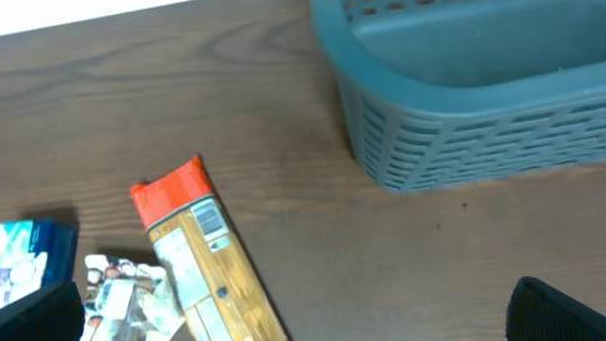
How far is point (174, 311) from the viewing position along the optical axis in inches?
15.54

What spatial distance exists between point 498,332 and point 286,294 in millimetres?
212

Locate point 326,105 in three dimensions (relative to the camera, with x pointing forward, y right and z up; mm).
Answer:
(516, 29, 83)

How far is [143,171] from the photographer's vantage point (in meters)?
0.49

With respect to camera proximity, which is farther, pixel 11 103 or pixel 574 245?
pixel 11 103

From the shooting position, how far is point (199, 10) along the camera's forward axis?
587mm

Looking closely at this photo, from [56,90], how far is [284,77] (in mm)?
328

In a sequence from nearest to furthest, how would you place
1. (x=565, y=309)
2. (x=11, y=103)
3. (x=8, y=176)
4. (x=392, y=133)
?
(x=565, y=309) < (x=392, y=133) < (x=8, y=176) < (x=11, y=103)

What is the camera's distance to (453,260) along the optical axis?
17.33 inches

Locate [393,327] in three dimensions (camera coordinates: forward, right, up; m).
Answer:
(0.419, 0.091, -0.159)

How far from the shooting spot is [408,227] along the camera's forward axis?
0.46 meters

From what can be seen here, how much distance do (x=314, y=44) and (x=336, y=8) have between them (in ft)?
1.12

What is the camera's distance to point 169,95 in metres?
0.54

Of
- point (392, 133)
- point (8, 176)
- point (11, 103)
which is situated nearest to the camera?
point (392, 133)

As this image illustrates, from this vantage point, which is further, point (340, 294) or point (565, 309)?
point (340, 294)

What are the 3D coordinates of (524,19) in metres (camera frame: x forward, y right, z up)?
(0.517, 0.275, 0.189)

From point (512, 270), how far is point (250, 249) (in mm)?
275

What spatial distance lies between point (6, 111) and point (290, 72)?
1.338ft

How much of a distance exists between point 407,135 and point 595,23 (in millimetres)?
417

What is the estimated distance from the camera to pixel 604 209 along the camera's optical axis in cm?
45.3

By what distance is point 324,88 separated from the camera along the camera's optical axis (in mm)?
525

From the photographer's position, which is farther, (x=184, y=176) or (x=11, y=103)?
(x=11, y=103)

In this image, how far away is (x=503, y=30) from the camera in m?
0.51
